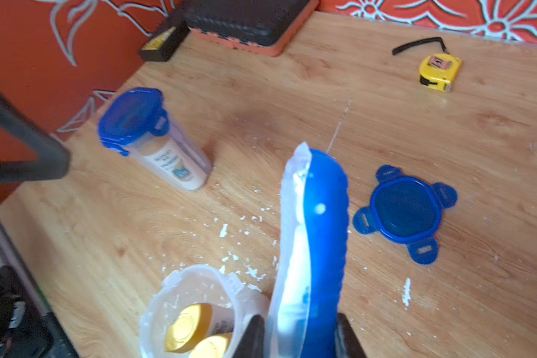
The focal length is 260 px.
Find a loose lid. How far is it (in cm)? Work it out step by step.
Location: (404, 214)
Endpoints: (392, 241), (424, 181)
Size in the image = √((424 - 392)² + (241 - 181)²) = 68 px
Actual size ≈ 8.7 cm
Distance = focal length · actual size / size in the image = 260 · 8.7 / 68 = 33.3 cm
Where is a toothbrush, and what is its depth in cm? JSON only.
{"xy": [318, 215], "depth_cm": 7.1}
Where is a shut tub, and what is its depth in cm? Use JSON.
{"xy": [153, 143], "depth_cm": 33.1}
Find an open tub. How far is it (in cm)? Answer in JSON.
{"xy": [153, 327], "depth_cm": 20.9}
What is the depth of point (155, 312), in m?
0.211
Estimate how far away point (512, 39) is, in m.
0.439
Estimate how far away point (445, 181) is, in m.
0.343
